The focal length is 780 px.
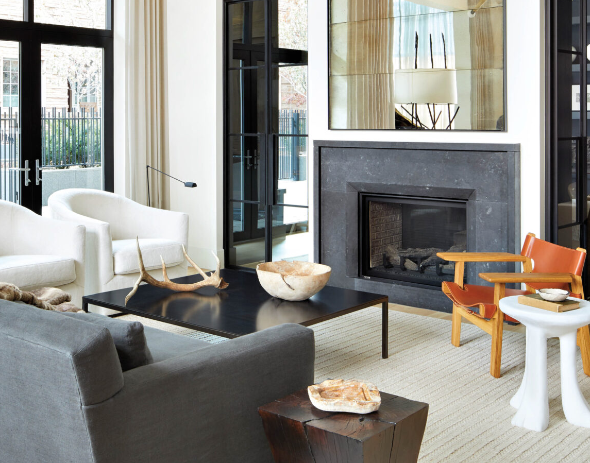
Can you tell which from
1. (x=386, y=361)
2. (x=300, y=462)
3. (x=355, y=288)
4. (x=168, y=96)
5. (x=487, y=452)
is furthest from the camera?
(x=168, y=96)

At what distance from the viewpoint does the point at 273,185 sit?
6123 mm

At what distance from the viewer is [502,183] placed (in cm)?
482

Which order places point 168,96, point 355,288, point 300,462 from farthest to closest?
1. point 168,96
2. point 355,288
3. point 300,462

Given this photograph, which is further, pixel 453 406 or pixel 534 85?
pixel 534 85

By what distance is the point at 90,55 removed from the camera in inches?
243

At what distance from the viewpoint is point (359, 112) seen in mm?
5369

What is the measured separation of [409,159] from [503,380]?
1810 mm

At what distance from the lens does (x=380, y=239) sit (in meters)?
5.54

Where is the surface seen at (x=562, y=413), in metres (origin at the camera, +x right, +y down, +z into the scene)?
(1.10, 0.75, 3.40)

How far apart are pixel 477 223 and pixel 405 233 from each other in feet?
2.04

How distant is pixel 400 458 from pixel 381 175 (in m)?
3.35

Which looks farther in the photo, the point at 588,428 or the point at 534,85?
the point at 534,85

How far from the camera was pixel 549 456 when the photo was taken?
297cm

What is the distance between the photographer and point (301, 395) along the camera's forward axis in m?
2.24

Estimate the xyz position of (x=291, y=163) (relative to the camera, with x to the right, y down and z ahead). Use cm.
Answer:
(-3, -53, 603)

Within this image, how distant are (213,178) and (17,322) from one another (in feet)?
14.4

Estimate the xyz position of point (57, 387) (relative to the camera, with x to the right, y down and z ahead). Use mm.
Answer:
(-561, 368, 1844)

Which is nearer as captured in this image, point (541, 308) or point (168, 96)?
point (541, 308)

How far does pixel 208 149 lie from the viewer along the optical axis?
630 centimetres

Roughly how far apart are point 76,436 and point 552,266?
288 centimetres

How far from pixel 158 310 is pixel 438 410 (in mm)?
1310

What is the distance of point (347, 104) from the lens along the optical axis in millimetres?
5421
